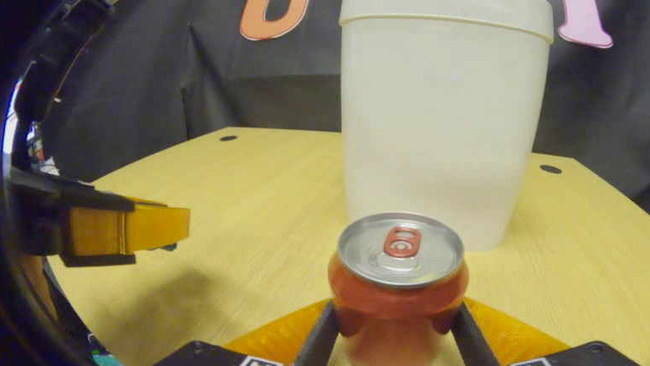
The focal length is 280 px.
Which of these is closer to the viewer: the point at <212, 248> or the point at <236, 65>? The point at <212, 248>.
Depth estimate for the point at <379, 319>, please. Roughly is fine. 10 cm.
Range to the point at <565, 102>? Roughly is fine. 47 cm.
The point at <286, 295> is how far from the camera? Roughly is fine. 22 cm.
